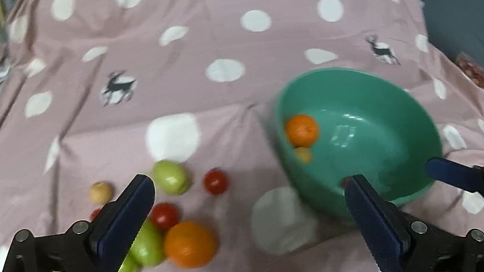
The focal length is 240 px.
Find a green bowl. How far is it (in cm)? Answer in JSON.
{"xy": [401, 95], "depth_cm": 28.4}
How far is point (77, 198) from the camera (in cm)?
21.7
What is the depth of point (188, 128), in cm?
30.0
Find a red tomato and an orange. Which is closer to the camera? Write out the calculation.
Red tomato: at (216, 182), depth ≈ 24.6 cm
Orange: at (302, 130), depth ≈ 28.5 cm
Compare the depths: 24.6 < 28.5
Closer to the camera: red tomato
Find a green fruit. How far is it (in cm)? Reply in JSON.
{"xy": [171, 177], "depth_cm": 23.8}
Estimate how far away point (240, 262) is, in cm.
19.4
